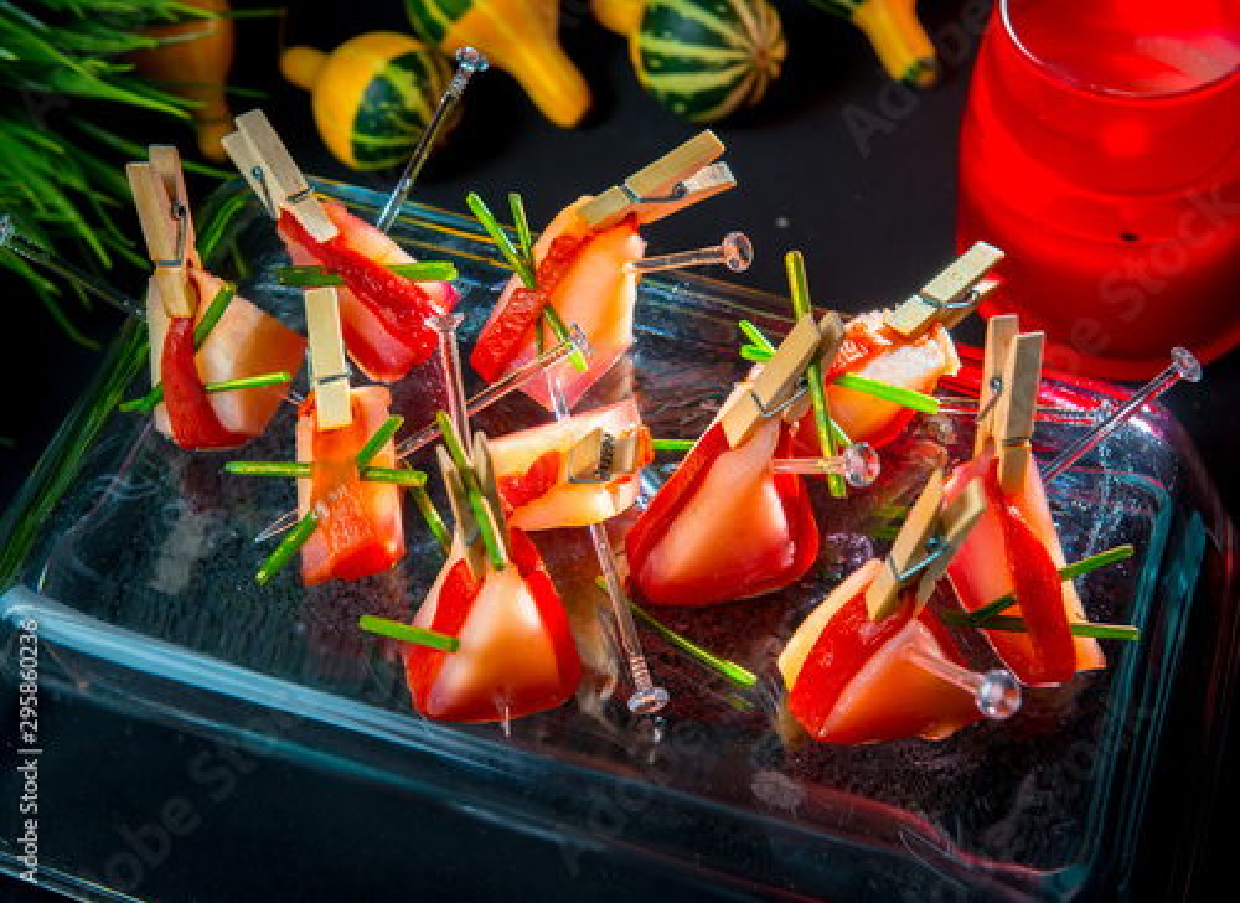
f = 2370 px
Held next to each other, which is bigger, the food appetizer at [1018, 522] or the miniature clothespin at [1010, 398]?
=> the food appetizer
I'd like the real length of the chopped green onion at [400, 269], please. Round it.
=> 4cm
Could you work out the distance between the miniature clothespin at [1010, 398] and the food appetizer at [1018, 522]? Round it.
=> 3cm
